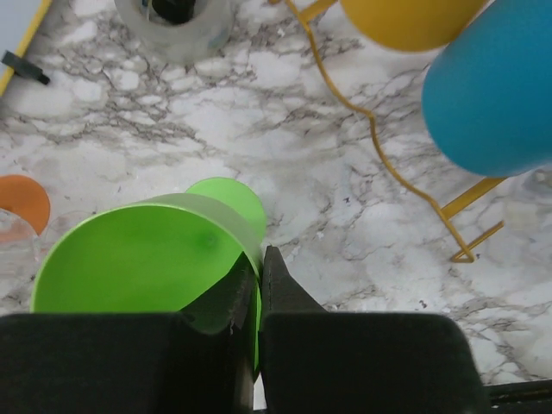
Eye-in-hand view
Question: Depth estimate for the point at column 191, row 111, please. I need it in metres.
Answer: 0.360 m

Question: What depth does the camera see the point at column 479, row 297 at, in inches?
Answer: 14.1 in

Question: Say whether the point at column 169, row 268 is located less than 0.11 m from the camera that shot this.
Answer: no

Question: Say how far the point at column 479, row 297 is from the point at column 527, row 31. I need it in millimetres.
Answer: 311 mm

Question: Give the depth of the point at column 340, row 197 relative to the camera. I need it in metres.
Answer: 0.360 m

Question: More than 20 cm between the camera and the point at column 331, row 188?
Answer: yes

